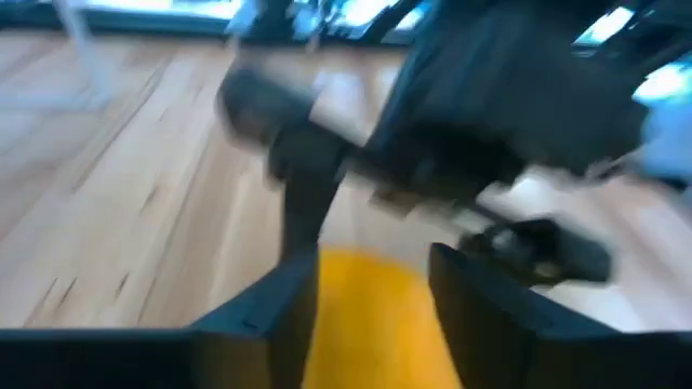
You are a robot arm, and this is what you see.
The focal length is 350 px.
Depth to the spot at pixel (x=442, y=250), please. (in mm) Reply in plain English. About 100 mm from the camera.
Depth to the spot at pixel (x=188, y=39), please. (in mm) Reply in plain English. About 494 mm from the camera.
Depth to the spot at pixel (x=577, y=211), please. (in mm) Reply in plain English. About 277 mm from the camera.
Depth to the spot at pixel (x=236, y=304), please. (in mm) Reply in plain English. About 66 mm from the camera.
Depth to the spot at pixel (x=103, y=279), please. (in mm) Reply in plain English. About 198 mm from the camera.
